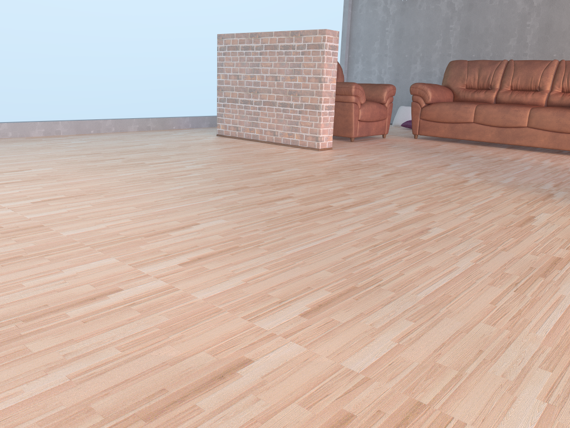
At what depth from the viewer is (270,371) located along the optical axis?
1.05 metres

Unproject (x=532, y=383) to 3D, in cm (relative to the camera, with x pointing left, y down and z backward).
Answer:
(-52, 36, -105)

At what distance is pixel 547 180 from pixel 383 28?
16.9 ft

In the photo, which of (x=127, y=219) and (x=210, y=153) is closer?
(x=127, y=219)

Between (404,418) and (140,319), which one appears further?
(140,319)

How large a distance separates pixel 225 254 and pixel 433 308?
732mm

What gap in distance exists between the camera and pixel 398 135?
250 inches

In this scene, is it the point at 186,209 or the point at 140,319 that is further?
the point at 186,209

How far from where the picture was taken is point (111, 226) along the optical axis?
2019 mm

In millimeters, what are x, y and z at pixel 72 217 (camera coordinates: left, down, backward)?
(919, 13, -2130)

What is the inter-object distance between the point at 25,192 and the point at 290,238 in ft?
4.86

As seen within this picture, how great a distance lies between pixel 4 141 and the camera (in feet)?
14.3

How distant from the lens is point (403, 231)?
83.2 inches

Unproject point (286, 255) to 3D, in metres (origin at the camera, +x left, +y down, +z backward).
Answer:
(0.00, 0.15, -1.76)

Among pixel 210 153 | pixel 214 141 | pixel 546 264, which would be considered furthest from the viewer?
pixel 214 141

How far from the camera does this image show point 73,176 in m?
2.96

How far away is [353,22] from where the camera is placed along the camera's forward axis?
8.18 meters

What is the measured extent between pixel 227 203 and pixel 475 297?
1.36 m

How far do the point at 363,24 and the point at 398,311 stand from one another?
24.8ft

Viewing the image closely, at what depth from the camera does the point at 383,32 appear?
7.86m

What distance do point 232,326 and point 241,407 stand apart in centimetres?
32

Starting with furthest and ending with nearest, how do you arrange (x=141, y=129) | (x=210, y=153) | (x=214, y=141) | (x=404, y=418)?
(x=141, y=129) > (x=214, y=141) > (x=210, y=153) > (x=404, y=418)

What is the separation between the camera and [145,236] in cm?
191
